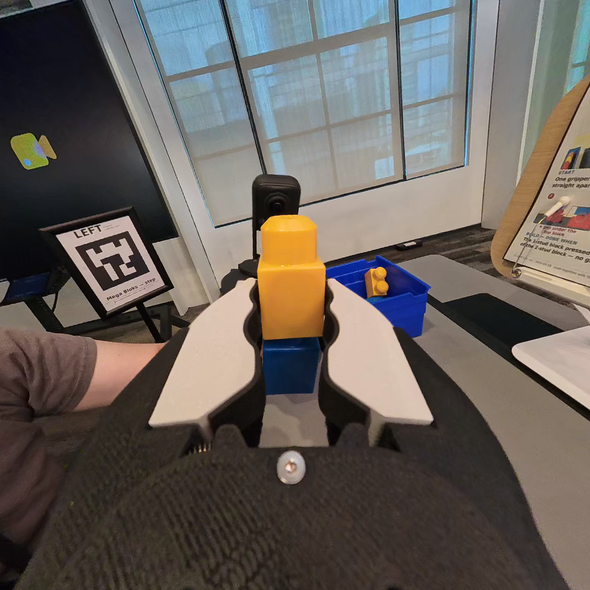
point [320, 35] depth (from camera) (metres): 2.305
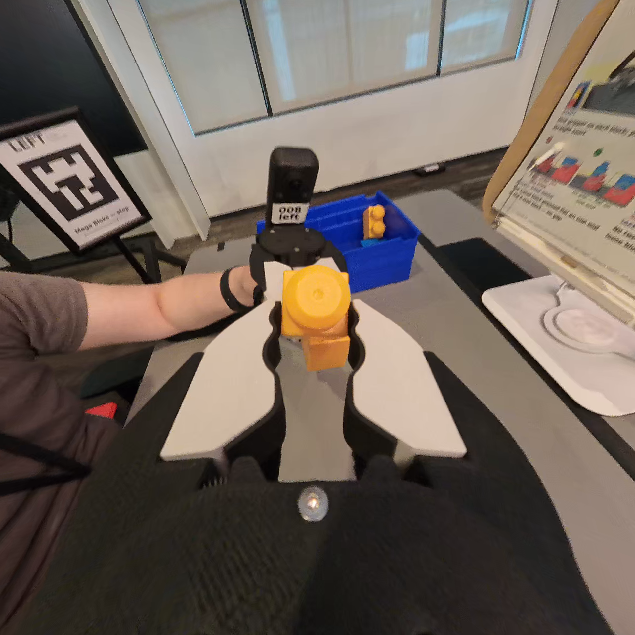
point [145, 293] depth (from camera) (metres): 0.453
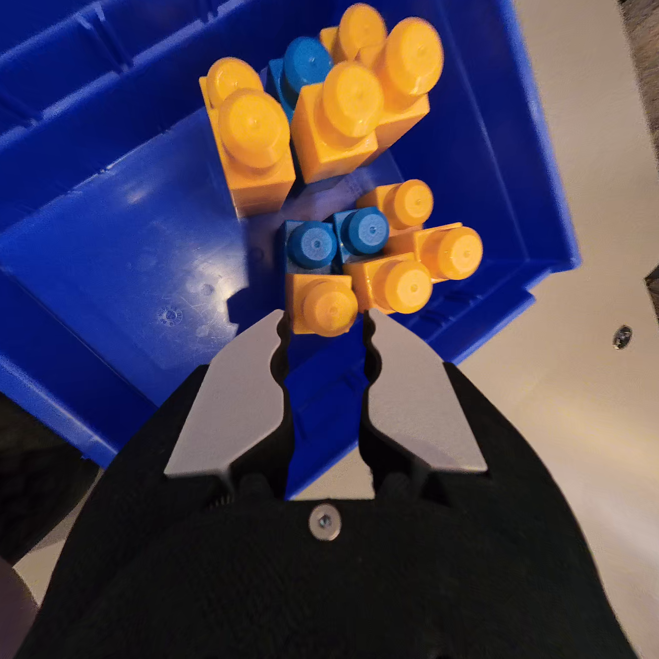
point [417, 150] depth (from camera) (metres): 0.193
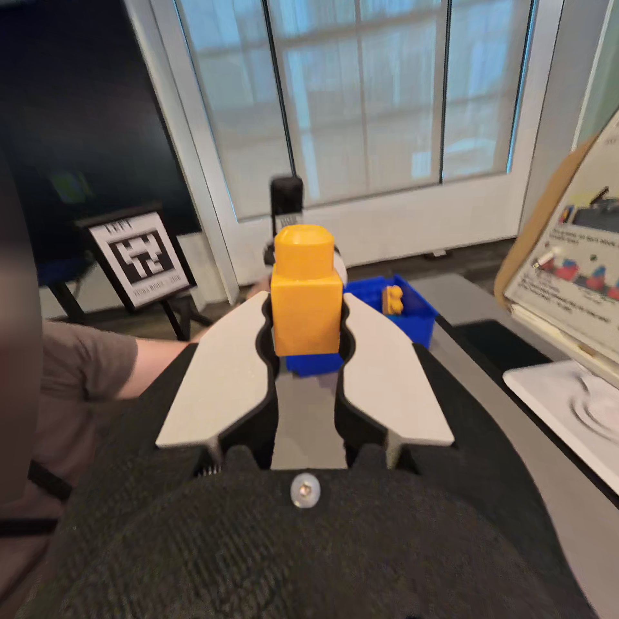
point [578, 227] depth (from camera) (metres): 0.317
